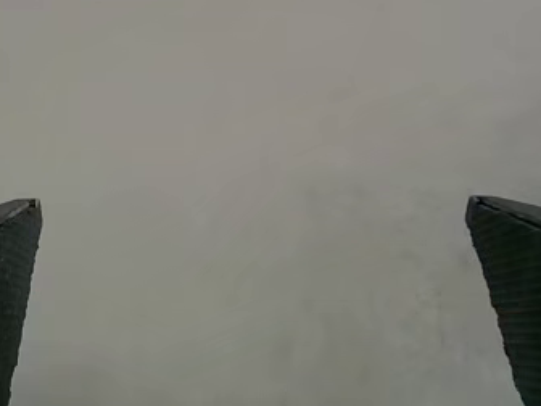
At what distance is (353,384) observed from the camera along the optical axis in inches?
7.17

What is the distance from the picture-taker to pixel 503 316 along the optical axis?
4.00 inches

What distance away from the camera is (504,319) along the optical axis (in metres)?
0.101

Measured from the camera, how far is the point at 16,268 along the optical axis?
8.8 cm

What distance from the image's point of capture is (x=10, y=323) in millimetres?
84

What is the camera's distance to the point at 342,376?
18.4cm
